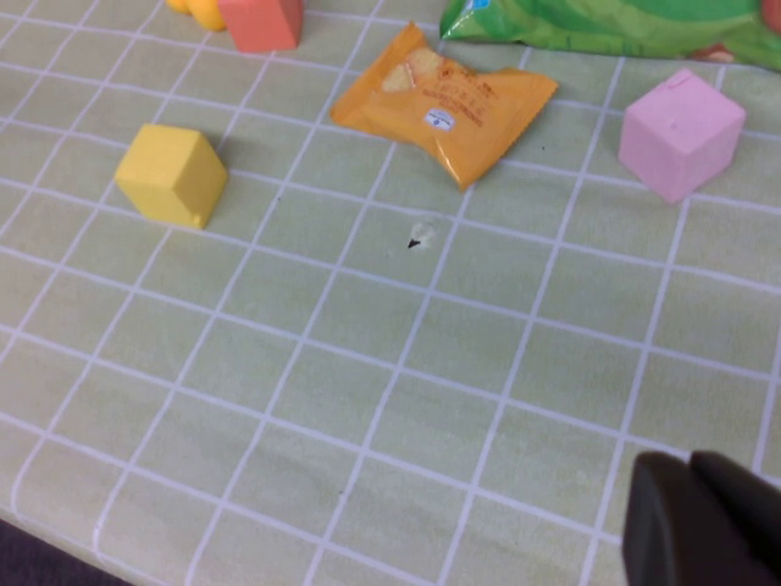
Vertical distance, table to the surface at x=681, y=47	0.02 metres
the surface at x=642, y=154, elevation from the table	0.02 metres
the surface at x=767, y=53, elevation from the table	0.02 metres
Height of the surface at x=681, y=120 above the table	0.04 metres
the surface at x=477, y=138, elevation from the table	0.02 metres
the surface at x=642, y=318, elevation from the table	0.00 metres
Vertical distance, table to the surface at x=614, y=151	0.00 metres
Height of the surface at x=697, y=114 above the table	0.04 metres
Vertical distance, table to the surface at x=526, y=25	0.02 metres
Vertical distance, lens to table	0.30 metres
